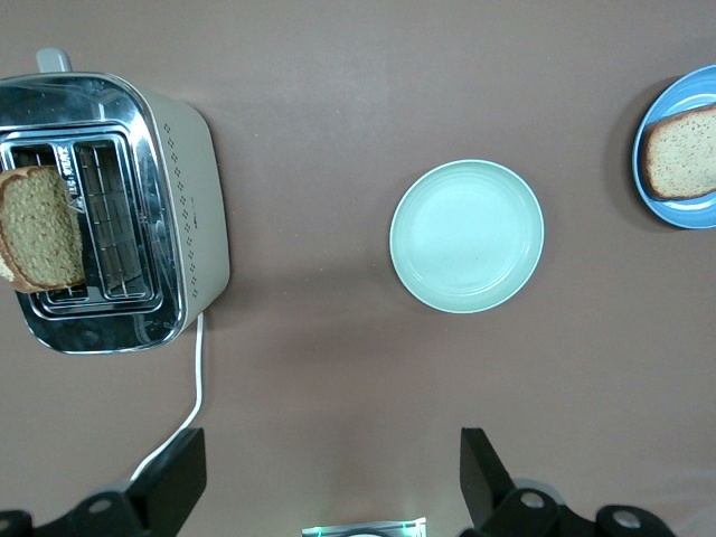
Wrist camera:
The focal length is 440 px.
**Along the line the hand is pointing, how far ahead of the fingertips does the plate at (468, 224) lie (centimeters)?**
41

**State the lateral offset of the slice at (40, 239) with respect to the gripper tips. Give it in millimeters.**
263 to the left

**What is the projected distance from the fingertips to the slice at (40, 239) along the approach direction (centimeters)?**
21

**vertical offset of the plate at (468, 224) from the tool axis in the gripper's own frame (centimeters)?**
9 up

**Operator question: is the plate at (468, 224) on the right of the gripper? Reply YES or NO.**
YES

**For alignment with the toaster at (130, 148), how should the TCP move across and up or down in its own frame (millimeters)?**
186 to the left / 150 up

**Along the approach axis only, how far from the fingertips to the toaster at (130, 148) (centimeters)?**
21

